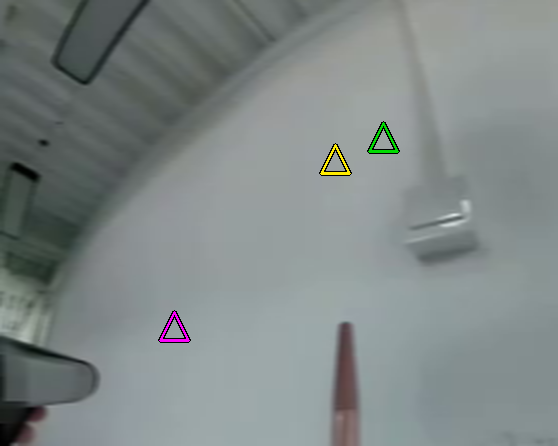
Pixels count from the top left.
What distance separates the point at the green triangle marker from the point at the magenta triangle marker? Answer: 606 mm
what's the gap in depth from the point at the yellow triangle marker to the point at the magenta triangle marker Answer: 117 mm
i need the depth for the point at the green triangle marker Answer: 524 mm
